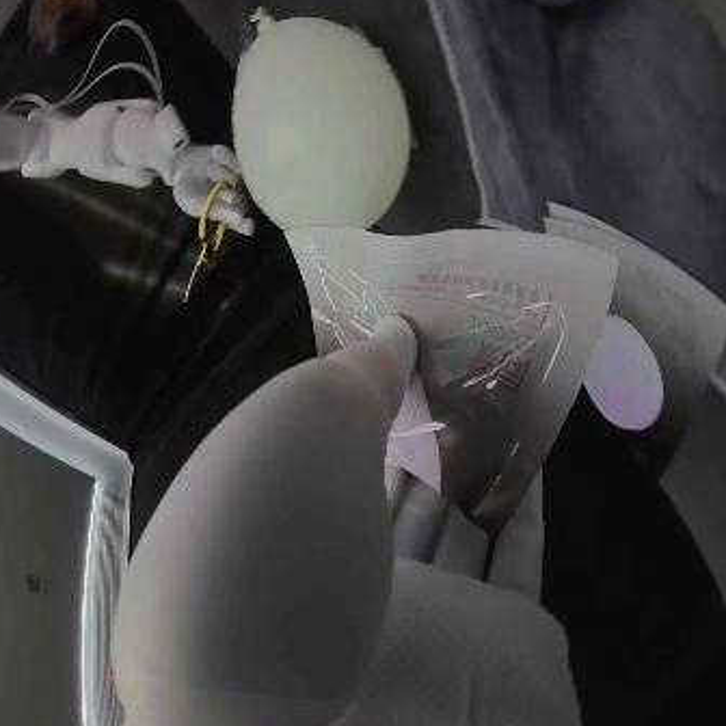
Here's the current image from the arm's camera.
**Question:** How far does the camera sit from pixel 409,98 (cm)?
**Answer:** 24.7 centimeters

**Question:** Depth of pixel 526,130 from the viewer (cm)?
**Answer:** 16.5 centimeters

**Question:** What's the depth to pixel 139,511 (cm)?
**Answer:** 111.4 centimeters

**Question:** In three-dimensional space, how far apart are pixel 409,98 and pixel 83,543 (cm)?
**Answer:** 170.3 centimeters

